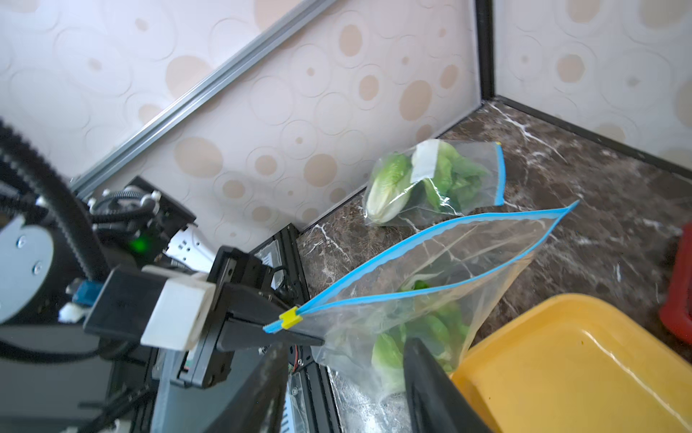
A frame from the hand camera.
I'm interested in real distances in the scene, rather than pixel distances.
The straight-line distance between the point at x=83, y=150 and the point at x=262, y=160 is 36 cm.
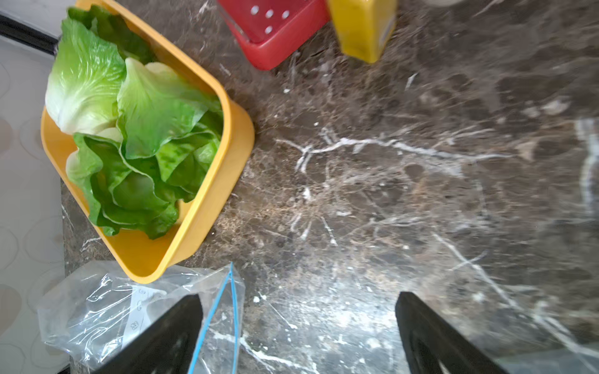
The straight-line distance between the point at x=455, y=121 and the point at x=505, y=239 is 11 cm.
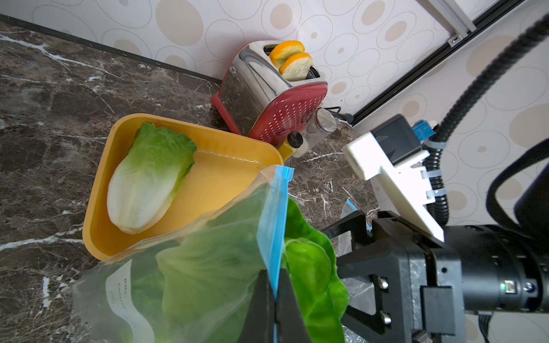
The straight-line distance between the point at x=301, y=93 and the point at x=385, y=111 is 57 cm.
